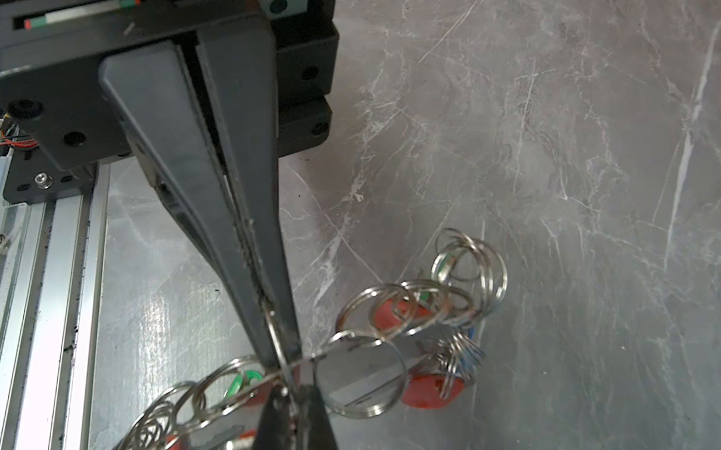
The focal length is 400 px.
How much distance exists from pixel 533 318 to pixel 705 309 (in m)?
0.107

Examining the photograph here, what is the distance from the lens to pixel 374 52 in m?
0.392

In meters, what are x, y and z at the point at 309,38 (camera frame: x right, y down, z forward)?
(-0.017, -0.060, 0.130)

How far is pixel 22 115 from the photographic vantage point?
3.62 inches

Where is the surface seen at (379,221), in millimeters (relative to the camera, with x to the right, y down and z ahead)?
(12, -4, 307)

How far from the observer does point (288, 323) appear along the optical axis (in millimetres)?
97

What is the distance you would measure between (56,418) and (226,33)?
252 millimetres

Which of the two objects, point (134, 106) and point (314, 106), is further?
point (314, 106)

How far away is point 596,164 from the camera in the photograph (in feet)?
1.140

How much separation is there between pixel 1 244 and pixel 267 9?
0.289m

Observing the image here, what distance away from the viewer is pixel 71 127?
10.1 centimetres

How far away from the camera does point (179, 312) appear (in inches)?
10.33

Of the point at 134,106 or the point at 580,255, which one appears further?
the point at 580,255

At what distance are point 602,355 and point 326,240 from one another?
17.9cm

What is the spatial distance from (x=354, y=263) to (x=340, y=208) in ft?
0.143

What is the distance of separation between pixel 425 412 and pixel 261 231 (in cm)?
19.4

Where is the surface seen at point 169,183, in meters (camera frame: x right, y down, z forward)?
(-0.047, -0.009, 0.092)

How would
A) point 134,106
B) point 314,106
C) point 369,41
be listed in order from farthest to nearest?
point 369,41
point 314,106
point 134,106

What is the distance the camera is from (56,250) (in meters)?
0.273

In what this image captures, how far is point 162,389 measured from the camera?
241 millimetres

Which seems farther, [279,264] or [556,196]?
[556,196]

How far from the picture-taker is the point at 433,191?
0.323m

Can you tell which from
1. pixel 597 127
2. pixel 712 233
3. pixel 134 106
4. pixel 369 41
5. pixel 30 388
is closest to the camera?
pixel 134 106
